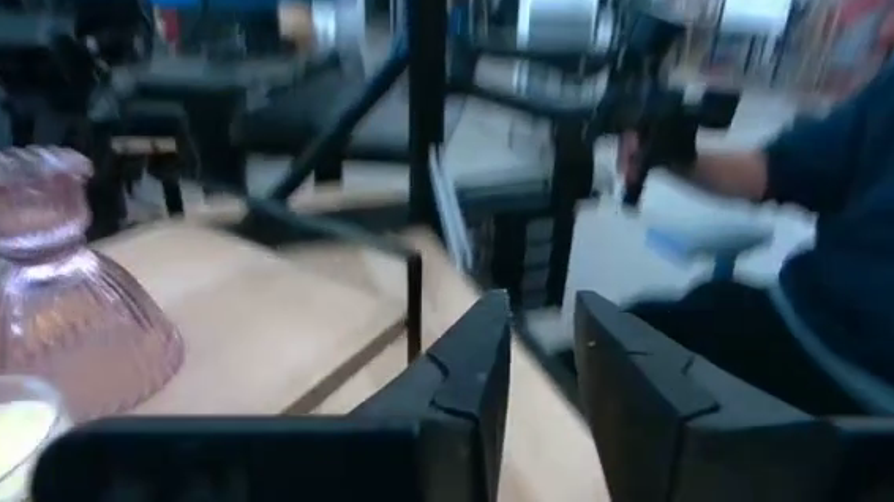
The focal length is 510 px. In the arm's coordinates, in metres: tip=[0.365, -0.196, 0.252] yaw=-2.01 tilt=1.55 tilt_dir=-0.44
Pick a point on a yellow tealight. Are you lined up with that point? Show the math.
Yellow tealight: at (19, 420)
Spot straight below the gripper: below the image
Offset right in the image ≈ -0.140 m
Offset up in the image ≈ 0.017 m
Image right, in the arm's axes = (cos(yaw), sin(yaw)) = (cos(-2.01), sin(-2.01)) = (-0.425, -0.905)
Image up, in the arm's axes = (-sin(yaw), cos(yaw)) = (0.905, -0.425)
Move = offset right · image right + offset up · image up = -0.140 · (-0.425, -0.905) + 0.017 · (0.905, -0.425) = (0.075, 0.119) m
New position = tip + move = (0.365, -0.196) + (0.075, 0.119) = (0.440, -0.077) m
Distance to move = √(0.075² + 0.119²) = 0.141 m
Lined up (within 0.02 m)? 0.141 ≥ 0.02, so no
